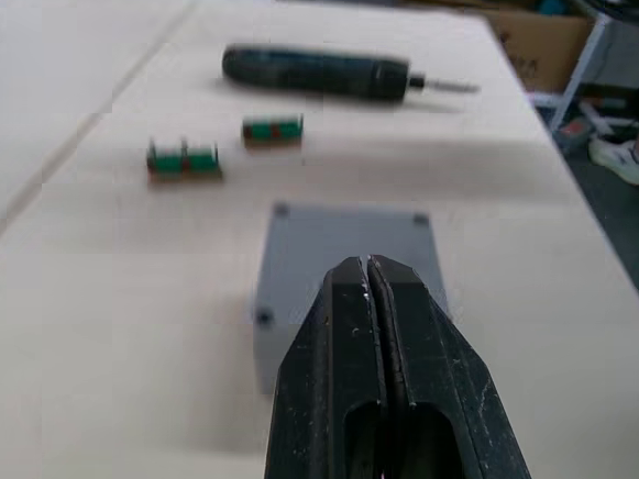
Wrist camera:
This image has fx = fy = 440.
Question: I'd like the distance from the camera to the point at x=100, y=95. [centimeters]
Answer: I'd say 37.9cm.

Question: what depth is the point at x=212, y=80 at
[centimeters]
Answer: 40.7cm.

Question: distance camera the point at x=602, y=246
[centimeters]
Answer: The camera is 27.9cm from the point at x=602, y=246.

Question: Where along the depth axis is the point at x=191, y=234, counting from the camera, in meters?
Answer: It's about 0.262m away.

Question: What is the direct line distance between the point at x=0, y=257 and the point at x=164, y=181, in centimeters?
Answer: 10.4cm

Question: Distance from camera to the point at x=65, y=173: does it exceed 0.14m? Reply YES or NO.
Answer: YES.

